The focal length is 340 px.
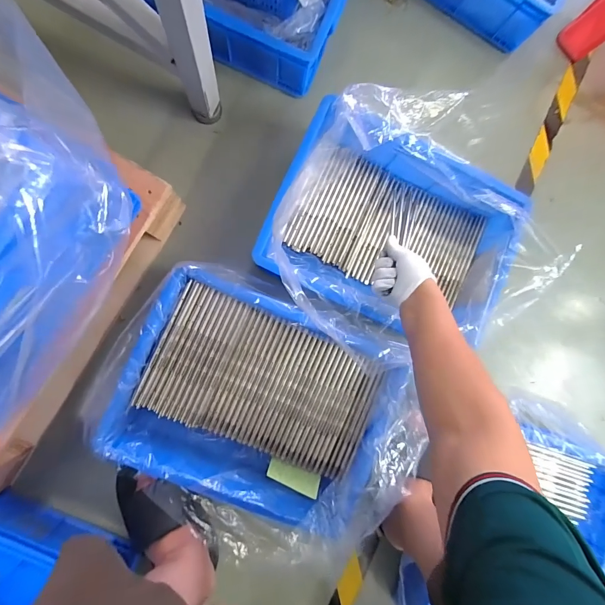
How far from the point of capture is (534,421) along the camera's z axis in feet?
1.951

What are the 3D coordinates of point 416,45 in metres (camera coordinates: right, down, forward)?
(0.253, -0.570, 0.753)

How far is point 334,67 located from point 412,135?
27.6cm

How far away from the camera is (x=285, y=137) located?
0.670 metres

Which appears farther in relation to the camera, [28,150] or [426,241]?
[426,241]

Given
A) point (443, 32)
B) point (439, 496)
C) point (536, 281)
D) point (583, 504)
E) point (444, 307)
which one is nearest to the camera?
point (439, 496)

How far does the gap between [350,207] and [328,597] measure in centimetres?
73.4

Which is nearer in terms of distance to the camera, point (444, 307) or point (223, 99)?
point (444, 307)

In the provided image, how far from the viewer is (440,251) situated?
681 mm

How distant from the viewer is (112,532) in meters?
0.603

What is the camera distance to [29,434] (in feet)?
1.832

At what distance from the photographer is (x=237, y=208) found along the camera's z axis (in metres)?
0.664

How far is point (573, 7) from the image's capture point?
0.777 m

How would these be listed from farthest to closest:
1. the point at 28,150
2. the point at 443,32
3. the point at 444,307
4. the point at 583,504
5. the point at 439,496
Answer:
the point at 443,32 → the point at 583,504 → the point at 444,307 → the point at 439,496 → the point at 28,150

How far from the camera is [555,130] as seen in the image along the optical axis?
30.59 inches

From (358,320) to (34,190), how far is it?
0.429m

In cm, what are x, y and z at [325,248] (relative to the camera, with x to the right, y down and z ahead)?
(4.4, -10.1, 63.8)

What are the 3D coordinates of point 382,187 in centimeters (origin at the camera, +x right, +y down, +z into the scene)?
(15.8, -22.6, 66.6)

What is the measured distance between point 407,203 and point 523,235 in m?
0.212

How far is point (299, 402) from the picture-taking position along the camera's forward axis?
565 millimetres

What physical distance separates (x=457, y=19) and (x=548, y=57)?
0.250 meters

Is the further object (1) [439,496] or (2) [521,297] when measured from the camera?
(2) [521,297]

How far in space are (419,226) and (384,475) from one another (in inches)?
18.14
